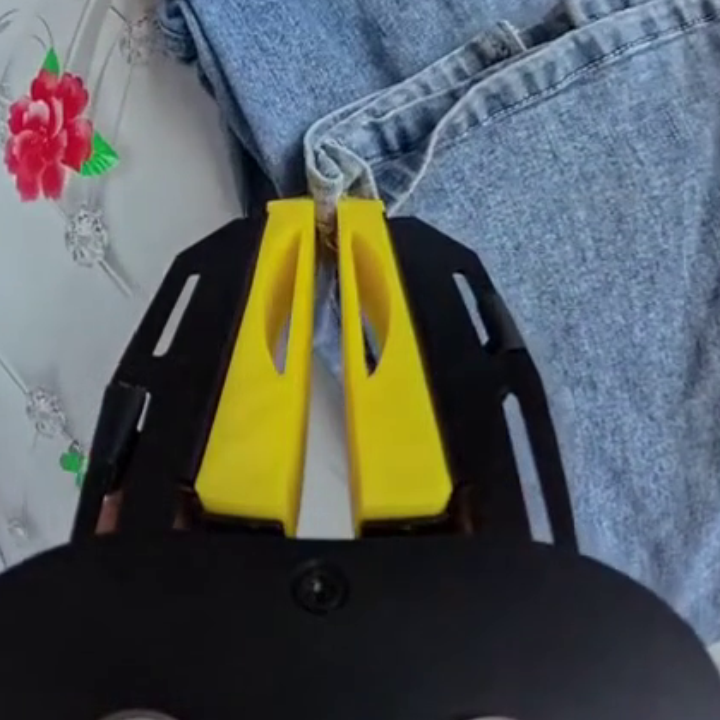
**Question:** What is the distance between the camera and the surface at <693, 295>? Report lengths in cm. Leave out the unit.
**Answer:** 14.7

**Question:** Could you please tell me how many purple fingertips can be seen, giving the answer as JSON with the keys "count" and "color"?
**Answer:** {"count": 2, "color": "yellow, not purple"}

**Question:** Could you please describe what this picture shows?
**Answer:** A black gripper with yellow fingertips is at the edge of a pair of blue jeans lying on a pale surface with a floral pattern.

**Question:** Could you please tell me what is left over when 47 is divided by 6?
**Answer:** A remainder of 5

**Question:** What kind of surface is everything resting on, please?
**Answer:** A pale, flower-patterned surface

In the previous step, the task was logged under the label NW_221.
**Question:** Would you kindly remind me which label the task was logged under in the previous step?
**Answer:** The task was logged under the label NW_221.

